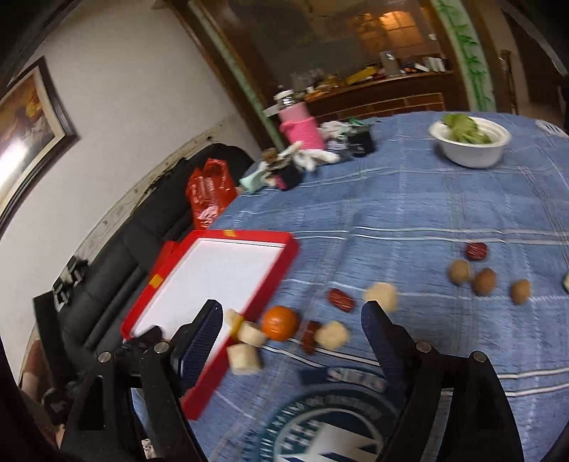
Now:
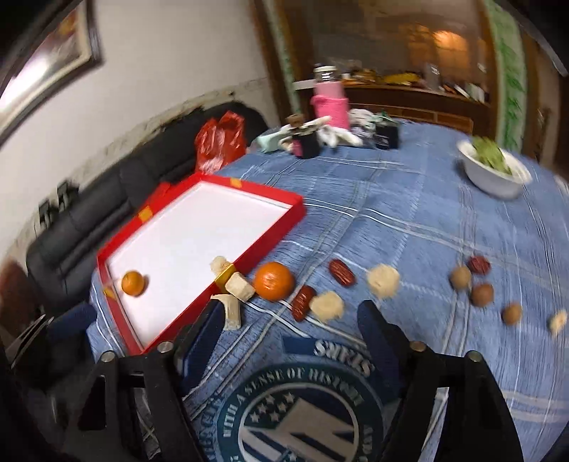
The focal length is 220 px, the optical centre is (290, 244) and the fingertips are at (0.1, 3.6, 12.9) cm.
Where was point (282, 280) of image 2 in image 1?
[287, 320]
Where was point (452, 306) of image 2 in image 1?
[455, 303]
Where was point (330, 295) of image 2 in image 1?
[334, 325]
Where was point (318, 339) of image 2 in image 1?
[330, 367]
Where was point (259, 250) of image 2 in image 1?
[262, 295]
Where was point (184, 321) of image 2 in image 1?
[210, 376]
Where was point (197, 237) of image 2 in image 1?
[207, 294]
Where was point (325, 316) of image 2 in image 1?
[333, 345]
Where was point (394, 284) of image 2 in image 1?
[394, 299]
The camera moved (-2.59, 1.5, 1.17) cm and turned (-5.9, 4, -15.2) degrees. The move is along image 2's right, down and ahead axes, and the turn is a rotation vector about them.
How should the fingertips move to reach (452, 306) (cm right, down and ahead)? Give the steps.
In image 1: (455, 303)
Lens distortion: too large to triangulate
Estimated depth ≈ 14.9 cm
Right of the camera ≈ 14.3 cm
Down from the camera ≈ 5.5 cm
From the fingertips = (right, down, depth) - fingertips = (14.3, 5.5, 14.9) - (0.1, 3.6, 12.9) = (14.2, 1.9, 2.0) cm
Between the fingers? no
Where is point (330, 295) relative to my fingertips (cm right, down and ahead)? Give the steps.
In image 1: (334, 325)
Lens distortion: small
Without the rotation = (334, 325) rotated by (5.9, -4, 15.2) degrees = (298, 306)
Shift in x = 298 - 330 = -32 px
Pixels from centre = 298 - 290 = 8 px
Depth = (focal length · move right - pixels from centre · move ahead) / shift = (220 · (-2.59) - 8 · 1.17) / (-32) = (-569.8 - 9.36) / (-32) = -579.16 / (-32) = 18.1 cm
Right of the camera ≈ 3.4 cm
Down from the camera ≈ 4.4 cm
From the fingertips = (right, down, depth) - fingertips = (3.4, 4.4, 18.1) - (0.1, 3.6, 12.9) = (3.3, 0.8, 5.2) cm
Between the fingers? no
